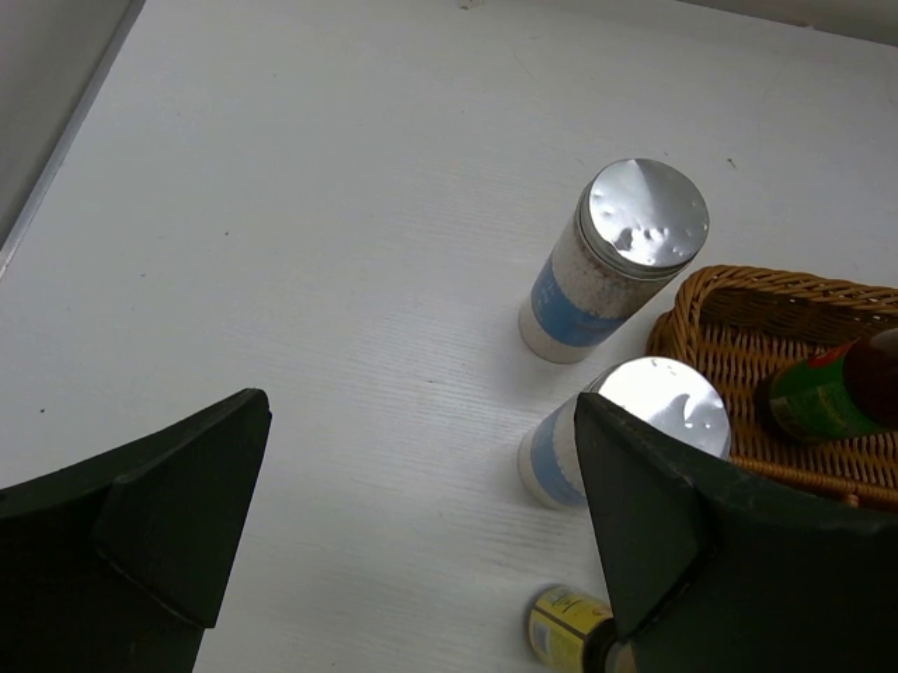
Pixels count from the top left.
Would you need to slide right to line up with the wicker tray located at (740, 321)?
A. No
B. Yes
B.
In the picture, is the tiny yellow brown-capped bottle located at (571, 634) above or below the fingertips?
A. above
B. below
B.
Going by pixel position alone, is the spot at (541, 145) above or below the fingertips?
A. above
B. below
A.
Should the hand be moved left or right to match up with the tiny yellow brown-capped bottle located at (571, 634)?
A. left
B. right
B.
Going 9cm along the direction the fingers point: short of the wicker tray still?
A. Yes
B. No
A.
